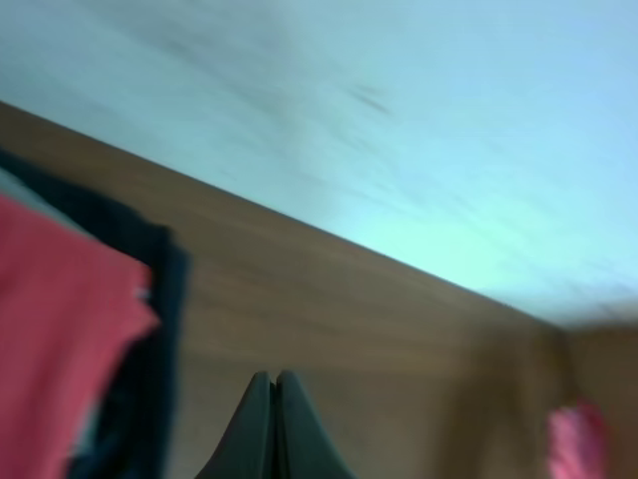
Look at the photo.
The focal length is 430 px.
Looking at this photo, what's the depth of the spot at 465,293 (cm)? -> 75.4
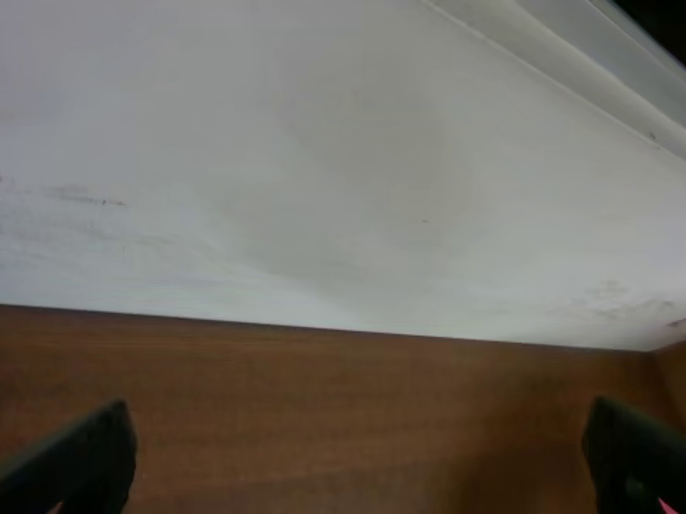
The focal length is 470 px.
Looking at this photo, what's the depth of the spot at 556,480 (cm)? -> 62.7
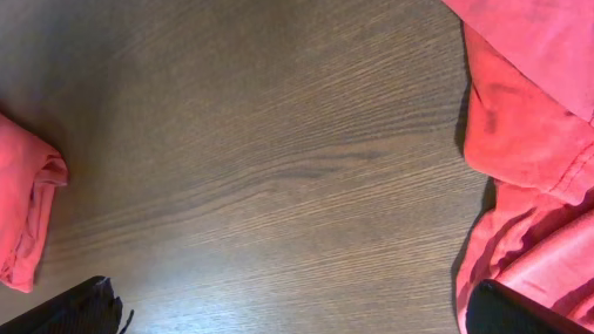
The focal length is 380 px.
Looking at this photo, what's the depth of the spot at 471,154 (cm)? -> 26.3
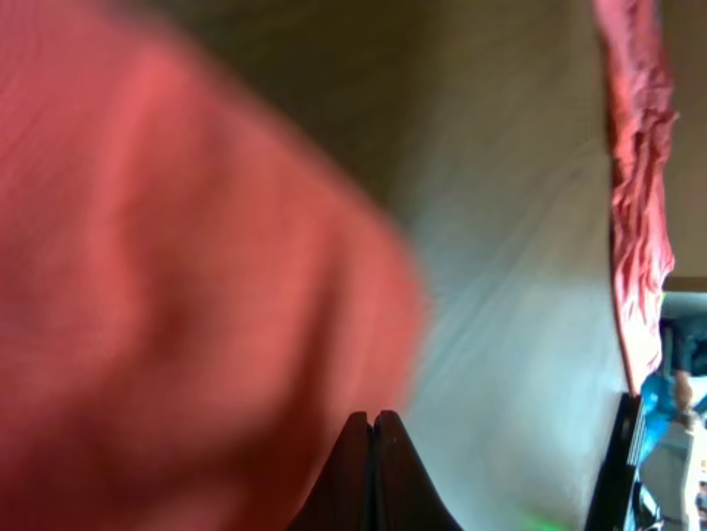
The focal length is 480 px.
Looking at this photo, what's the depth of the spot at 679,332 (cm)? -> 210.3
